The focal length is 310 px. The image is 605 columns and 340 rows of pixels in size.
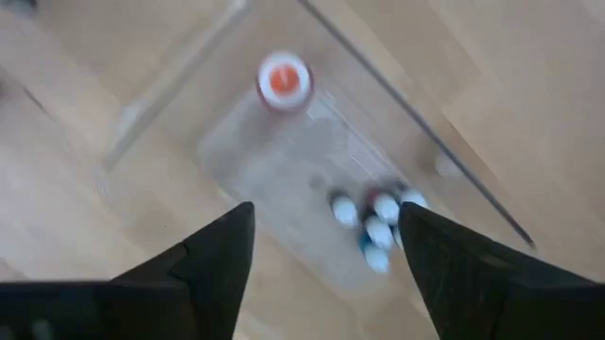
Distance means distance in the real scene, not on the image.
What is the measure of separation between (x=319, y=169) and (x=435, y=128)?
0.357 feet

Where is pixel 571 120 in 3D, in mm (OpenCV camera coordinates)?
(241, -45, 271)

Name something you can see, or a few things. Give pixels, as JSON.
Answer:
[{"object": "orange-capped bottle", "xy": [283, 79]}]

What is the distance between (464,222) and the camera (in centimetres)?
28.7

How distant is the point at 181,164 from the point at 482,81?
27.1 centimetres

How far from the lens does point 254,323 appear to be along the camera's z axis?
0.979 ft

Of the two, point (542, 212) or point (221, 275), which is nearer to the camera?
point (221, 275)

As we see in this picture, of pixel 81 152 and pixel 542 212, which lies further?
pixel 542 212

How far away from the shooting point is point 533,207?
28.6 centimetres

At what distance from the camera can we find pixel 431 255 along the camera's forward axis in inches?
3.28

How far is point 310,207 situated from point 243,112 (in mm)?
102

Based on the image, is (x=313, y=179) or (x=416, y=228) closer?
(x=416, y=228)

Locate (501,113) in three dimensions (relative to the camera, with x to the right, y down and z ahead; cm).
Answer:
(17.6, -5.0, 26.8)

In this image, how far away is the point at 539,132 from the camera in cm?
27.2

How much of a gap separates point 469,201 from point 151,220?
292mm

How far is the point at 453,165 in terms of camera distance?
0.28 meters

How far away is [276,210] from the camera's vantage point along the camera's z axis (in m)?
0.28

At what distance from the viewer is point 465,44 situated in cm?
25.6
